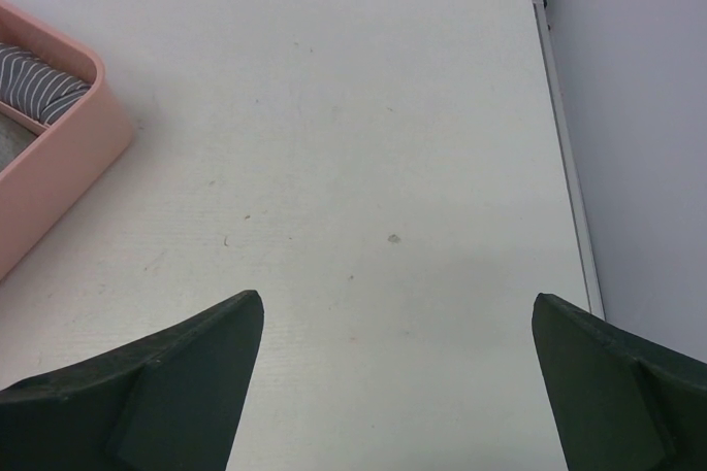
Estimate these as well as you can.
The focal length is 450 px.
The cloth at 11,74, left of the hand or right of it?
Relative to the end effector, the cloth at 11,74 falls on the left.
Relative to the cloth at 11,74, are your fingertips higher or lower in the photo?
The fingertips are lower in the photo.
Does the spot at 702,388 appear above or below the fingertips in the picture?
In the picture, the spot at 702,388 is below the fingertips.
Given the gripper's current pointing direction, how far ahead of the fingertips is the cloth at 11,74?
The axial distance from the jaws to the cloth at 11,74 is 0.240 meters.
